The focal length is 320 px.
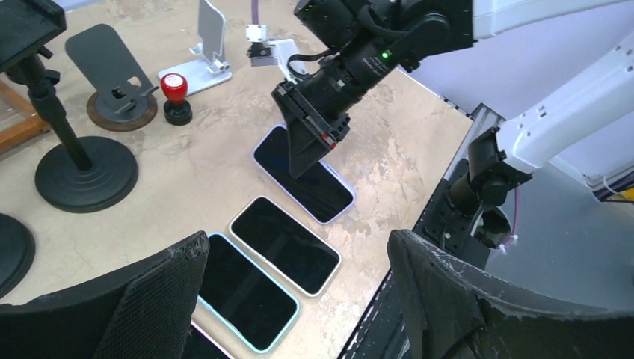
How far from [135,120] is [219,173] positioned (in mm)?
149

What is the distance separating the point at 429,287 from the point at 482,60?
70.7cm

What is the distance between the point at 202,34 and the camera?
0.52 meters

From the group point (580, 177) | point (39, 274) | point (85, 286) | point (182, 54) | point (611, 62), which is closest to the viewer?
point (85, 286)

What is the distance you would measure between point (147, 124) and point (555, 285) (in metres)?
0.70

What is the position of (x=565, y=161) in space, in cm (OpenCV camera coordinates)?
(53.0, -4.7, 69.1)

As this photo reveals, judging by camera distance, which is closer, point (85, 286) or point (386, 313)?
point (85, 286)

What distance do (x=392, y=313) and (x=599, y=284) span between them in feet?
1.31

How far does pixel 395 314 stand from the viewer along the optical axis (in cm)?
43.0

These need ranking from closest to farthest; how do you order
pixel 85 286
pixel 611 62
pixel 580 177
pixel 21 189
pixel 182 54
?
pixel 85 286, pixel 611 62, pixel 21 189, pixel 182 54, pixel 580 177

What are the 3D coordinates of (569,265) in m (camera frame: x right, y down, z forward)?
(0.428, 0.143, 0.550)

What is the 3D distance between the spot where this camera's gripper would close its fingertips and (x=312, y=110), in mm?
245

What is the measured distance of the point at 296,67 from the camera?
38.5cm

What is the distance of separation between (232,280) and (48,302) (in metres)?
0.34

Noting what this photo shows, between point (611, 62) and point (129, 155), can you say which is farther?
point (129, 155)

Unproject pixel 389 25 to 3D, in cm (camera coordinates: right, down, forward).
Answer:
(6.5, -15.1, 30.6)

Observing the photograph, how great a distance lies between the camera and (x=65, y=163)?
403 mm

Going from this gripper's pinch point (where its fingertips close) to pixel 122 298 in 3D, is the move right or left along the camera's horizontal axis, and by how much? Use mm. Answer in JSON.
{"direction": "left", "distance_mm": 43}

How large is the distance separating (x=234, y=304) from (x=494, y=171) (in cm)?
38.2

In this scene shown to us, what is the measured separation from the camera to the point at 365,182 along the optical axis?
53.6cm

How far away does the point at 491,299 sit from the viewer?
72 mm

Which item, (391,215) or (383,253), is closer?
(383,253)

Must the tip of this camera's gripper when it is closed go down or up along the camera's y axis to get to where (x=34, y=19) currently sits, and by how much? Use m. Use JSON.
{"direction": "up", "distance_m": 0.153}

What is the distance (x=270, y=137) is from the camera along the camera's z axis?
17.32 inches

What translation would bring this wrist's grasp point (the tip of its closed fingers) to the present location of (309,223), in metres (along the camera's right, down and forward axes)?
(-0.010, 0.035, 0.324)

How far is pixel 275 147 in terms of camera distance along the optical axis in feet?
1.46

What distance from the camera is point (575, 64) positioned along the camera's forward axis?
0.59 m
